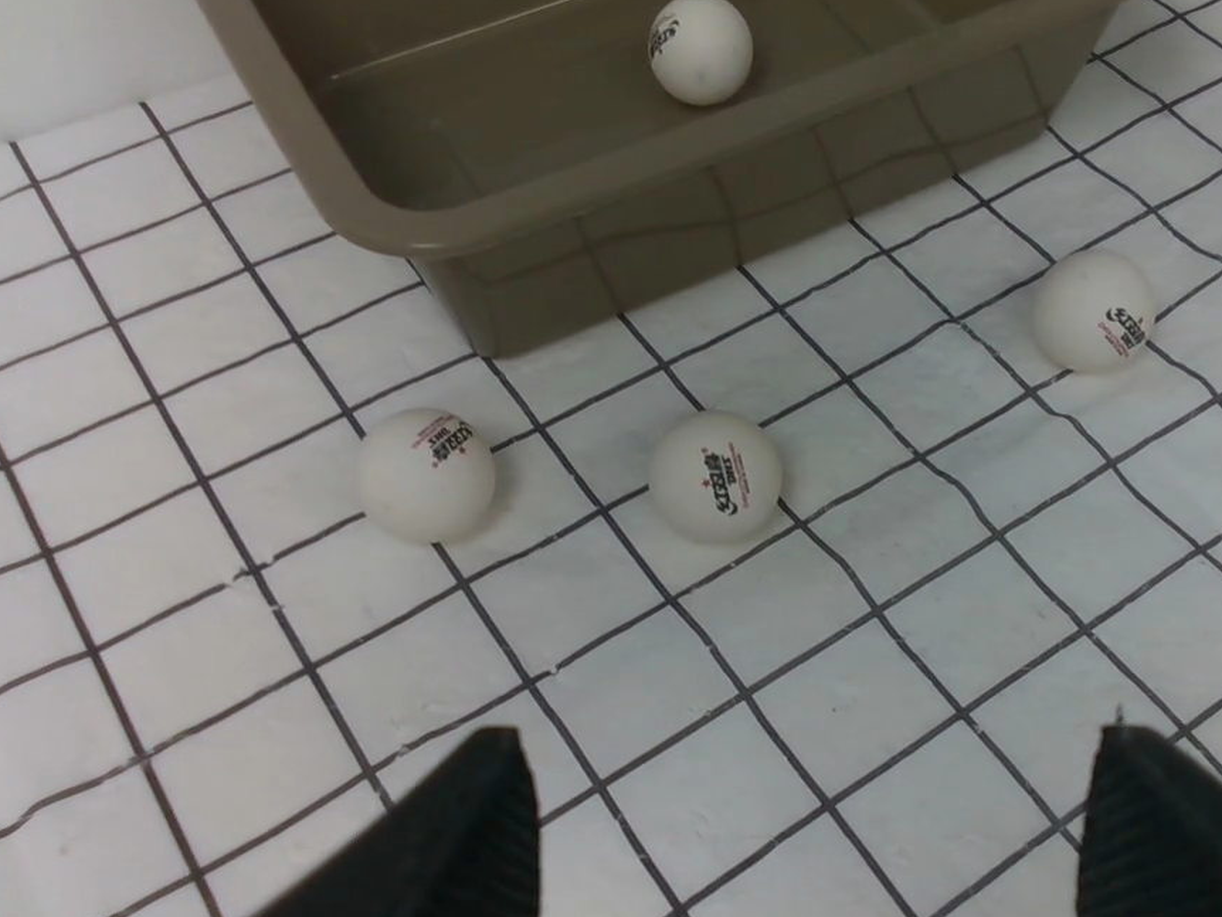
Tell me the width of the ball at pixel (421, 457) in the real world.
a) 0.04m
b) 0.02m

a

